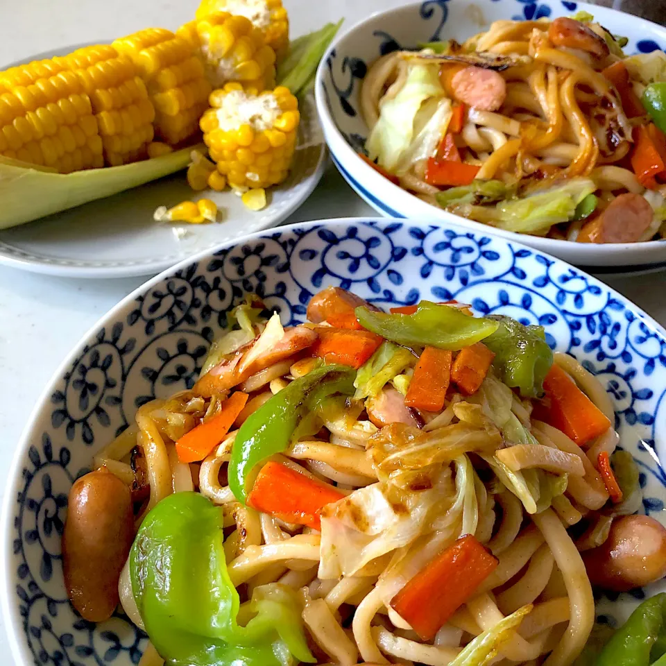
What's the sliced sausage seen at (97, 542)'s width, in m?
=> 0.020 m
How long is the green bell pepper slice seen at (429, 327), as best you can tell, in m?
=> 0.042 m
From the image, estimate how long the sliced sausage seen at (97, 542) really is. Report lengths in m.
=> 0.044 m
distance from the shredded cabbage leaf seen at (403, 114) to the green bell pepper slice seen at (429, 327), in m?
=> 0.140 m
